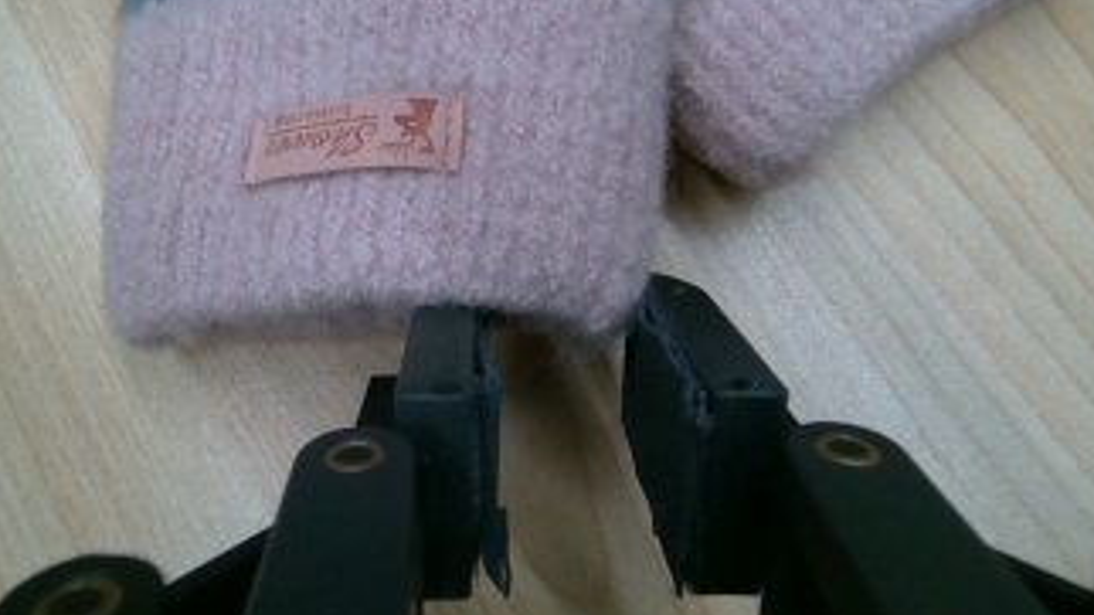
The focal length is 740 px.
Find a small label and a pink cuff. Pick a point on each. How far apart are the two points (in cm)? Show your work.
Small label: at (355, 137), depth ~ 10.2 cm
Pink cuff: at (419, 232), depth ~ 9.9 cm
Offset in the image plane ~ 1.6 cm
Depth offset = 10.2 - 9.9 = 0.3 cm
Straight-line distance = sqrt(offset in the image plane**2 + depth offset**2) = sqrt(1.6**2 + 0.3**2) = 1.6 cm
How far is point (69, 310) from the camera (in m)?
0.117
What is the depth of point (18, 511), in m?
0.111
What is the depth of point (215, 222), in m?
0.105
